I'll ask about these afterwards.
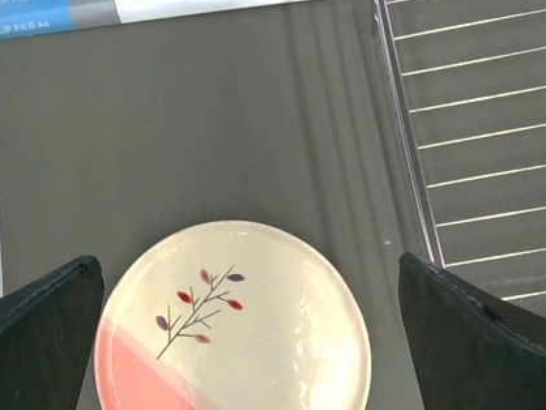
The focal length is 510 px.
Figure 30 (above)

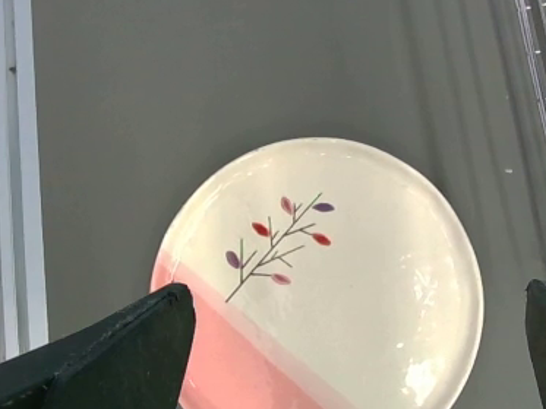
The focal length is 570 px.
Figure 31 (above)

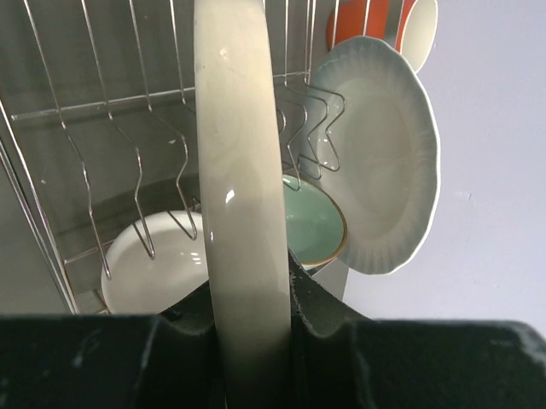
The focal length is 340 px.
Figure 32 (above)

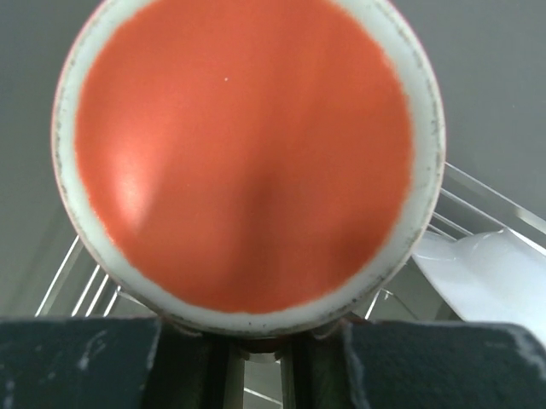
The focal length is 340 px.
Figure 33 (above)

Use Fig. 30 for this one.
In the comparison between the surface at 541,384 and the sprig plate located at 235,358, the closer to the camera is the surface at 541,384.
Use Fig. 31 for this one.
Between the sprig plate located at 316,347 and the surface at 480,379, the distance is 10.5 cm.
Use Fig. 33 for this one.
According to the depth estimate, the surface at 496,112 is 33.7 cm from the camera.
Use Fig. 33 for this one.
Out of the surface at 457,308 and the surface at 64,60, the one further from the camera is the surface at 64,60.
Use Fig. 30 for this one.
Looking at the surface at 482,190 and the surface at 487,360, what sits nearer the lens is the surface at 487,360.
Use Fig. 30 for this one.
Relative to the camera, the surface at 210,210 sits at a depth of 41.3 cm.
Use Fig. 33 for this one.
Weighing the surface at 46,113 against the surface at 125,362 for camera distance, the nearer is the surface at 125,362.
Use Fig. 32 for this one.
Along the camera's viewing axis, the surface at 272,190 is 6.9 cm out.
